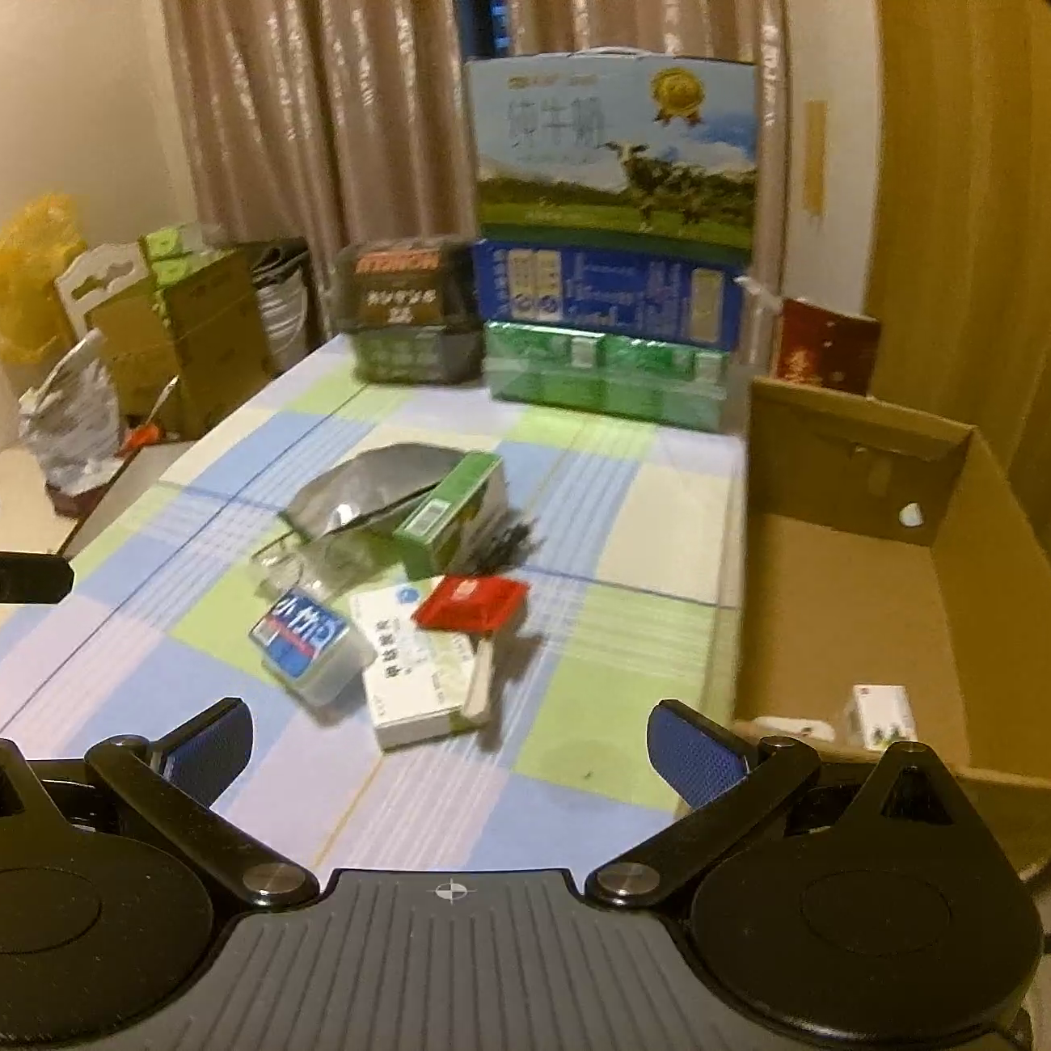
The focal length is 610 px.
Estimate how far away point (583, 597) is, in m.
0.444
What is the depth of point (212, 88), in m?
1.415
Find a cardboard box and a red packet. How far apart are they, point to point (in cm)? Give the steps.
Cardboard box: pixel (947, 607), depth ≈ 37.0 cm
Red packet: pixel (462, 604), depth ≈ 38.2 cm
Offset in the image plane ≈ 39.7 cm
Depth offset = 38.2 - 37.0 = 1.2 cm
Distance = √(offset in the image plane² + depth offset²) = √(39.7² + 1.2²) = 39.7 cm
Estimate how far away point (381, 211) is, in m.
1.539
